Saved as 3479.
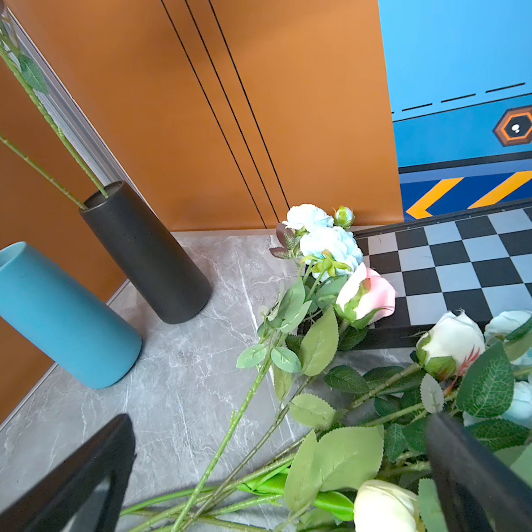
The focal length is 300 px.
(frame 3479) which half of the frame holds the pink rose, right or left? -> right
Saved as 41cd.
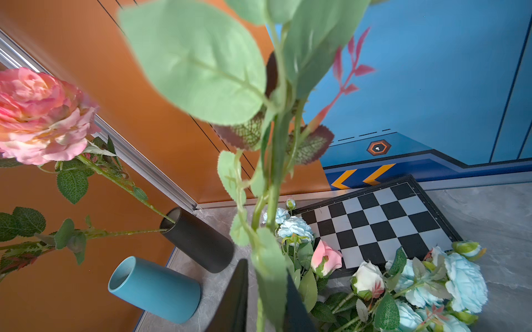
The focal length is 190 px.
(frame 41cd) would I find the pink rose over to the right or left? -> left
